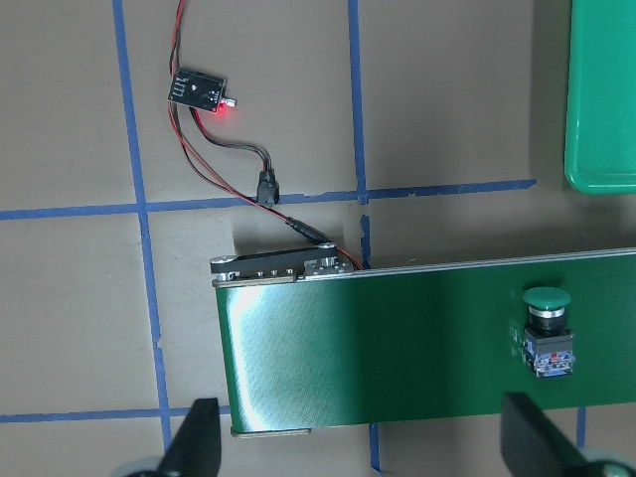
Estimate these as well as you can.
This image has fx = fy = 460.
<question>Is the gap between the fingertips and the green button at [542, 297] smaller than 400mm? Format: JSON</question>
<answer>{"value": true}</answer>
